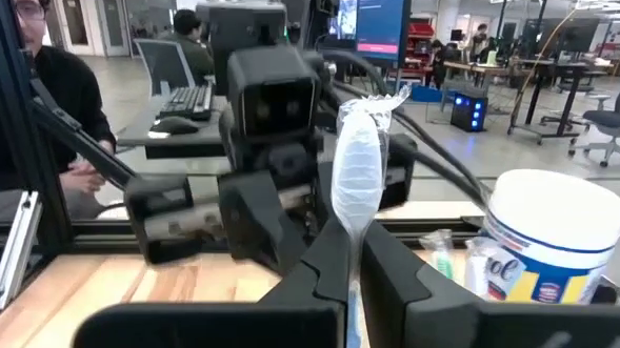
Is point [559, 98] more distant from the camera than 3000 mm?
yes

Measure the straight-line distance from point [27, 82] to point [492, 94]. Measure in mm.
About 5660 mm, straight-line.

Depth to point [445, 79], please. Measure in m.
Roughly 5.157 m.

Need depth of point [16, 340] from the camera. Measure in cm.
The camera is 38.8 cm from point [16, 340].

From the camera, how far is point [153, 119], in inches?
I'd say 39.0 in.

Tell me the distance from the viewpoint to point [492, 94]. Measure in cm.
The depth is 504.3 cm.

